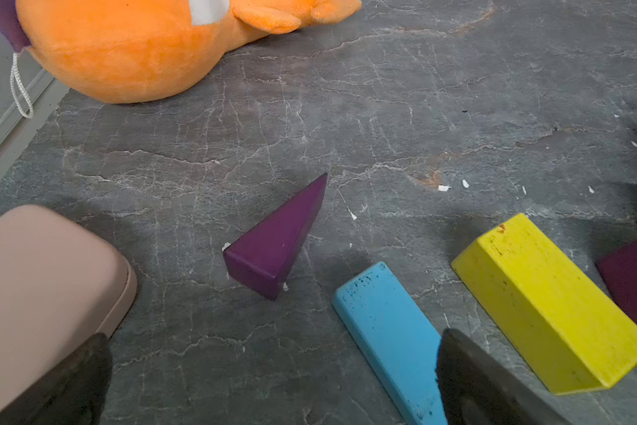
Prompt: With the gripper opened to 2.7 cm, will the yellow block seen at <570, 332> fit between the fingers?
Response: no

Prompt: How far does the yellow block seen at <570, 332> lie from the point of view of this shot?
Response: around 12.4 cm

